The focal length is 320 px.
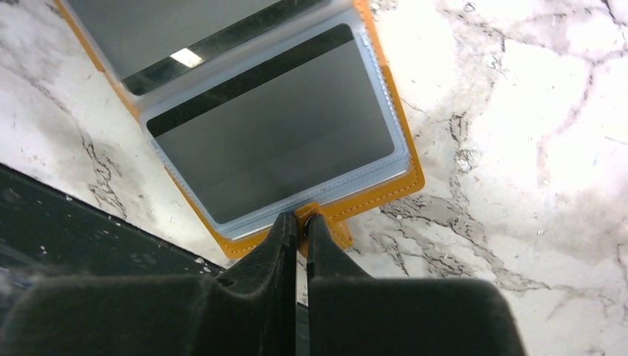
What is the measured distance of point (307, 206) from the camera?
0.144m

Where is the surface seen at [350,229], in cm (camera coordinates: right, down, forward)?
(1.7, 2.5, 16.0)

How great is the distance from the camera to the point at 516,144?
0.470 ft

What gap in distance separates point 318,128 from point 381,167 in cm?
3.2

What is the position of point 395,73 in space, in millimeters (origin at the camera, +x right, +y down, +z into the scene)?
(32, -43, 130)

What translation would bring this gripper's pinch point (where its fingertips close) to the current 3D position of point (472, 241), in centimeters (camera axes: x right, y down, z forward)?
(8.6, 1.3, 1.5)

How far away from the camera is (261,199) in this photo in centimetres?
14.2

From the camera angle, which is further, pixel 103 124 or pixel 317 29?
pixel 103 124

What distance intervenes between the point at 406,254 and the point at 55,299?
0.156 meters

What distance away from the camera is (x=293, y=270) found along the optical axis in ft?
0.322

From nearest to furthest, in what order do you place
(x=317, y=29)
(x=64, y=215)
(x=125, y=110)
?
1. (x=317, y=29)
2. (x=125, y=110)
3. (x=64, y=215)

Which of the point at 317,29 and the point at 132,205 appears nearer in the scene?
the point at 317,29

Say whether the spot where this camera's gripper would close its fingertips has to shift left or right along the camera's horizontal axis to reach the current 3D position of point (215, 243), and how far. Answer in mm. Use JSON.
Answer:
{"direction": "left", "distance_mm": 46}

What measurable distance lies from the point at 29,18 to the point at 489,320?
17.1cm

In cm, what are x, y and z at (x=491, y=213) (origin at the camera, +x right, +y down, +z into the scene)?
(8.6, 1.6, 15.8)

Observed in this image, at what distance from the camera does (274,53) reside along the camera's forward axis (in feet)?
0.385

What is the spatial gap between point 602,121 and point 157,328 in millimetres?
183

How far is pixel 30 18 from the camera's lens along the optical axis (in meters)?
0.120

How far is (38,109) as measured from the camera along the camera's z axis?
134 mm

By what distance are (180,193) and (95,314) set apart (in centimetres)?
12.8

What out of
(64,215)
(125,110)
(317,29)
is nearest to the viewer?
(317,29)

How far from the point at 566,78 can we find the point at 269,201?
0.135 meters

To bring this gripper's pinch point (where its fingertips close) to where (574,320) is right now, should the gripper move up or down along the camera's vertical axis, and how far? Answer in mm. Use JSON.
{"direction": "down", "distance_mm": 64}

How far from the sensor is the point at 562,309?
0.606 feet

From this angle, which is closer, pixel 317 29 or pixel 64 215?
pixel 317 29

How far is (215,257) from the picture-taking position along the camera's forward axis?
0.546ft

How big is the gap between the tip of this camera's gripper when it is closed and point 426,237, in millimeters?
64
